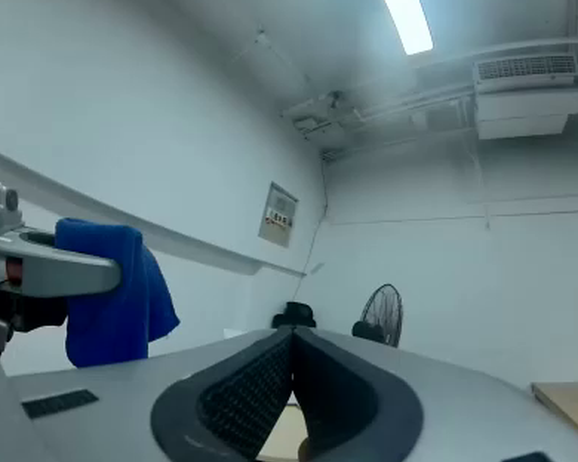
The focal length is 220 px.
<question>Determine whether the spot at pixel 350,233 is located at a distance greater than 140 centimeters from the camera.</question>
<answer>Yes.</answer>
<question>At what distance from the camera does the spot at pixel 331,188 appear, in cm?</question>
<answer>Around 287.0 centimeters.</answer>
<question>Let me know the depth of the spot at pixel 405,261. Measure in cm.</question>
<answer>Around 203.5 centimeters.</answer>
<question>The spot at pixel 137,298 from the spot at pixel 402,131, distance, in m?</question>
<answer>Around 2.955 meters.</answer>
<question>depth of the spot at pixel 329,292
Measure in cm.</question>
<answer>Around 243.5 centimeters.</answer>
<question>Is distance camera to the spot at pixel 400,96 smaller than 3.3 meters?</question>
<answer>Yes.</answer>
